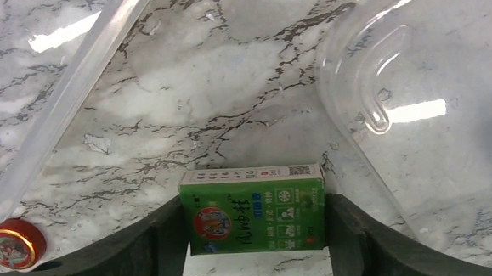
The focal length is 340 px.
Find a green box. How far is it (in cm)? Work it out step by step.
Pixel: (244, 209)
Endpoints: (185, 213), (324, 206)
Size in pixels = √((324 − 185)² + (213 − 206)²) = 139 px
Physical size ≈ 5.4 cm
Depth = focal length × physical size ÷ size in pixels = 340 × 5.4 ÷ 139 = 13.2 cm
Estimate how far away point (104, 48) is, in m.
0.13
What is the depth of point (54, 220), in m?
0.16
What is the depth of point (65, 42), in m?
0.13
